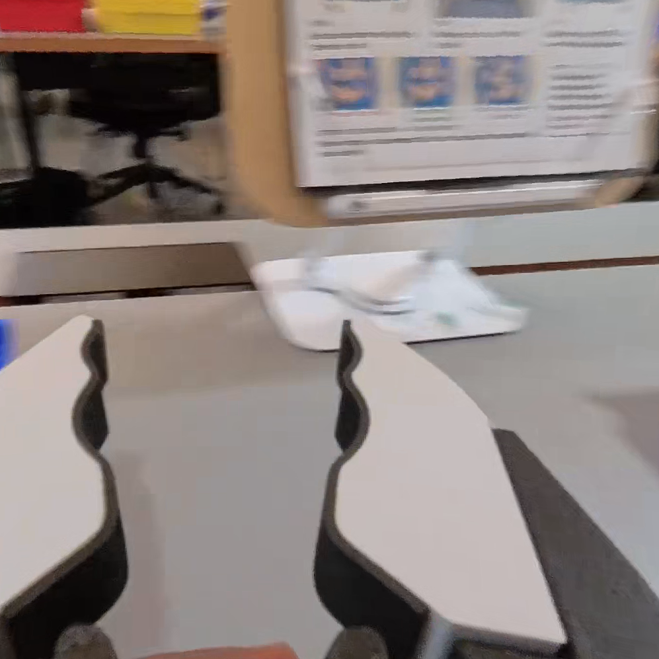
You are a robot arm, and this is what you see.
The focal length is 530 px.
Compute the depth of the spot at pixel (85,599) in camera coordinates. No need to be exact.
I'd estimate 64mm.
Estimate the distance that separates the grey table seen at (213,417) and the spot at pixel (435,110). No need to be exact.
269mm
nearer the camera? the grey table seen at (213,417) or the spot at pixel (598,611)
The spot at pixel (598,611), by the look of it.
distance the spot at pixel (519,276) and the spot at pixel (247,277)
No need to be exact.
They're about 303mm apart.
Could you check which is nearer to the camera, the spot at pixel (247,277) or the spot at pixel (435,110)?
The spot at pixel (435,110) is closer to the camera.
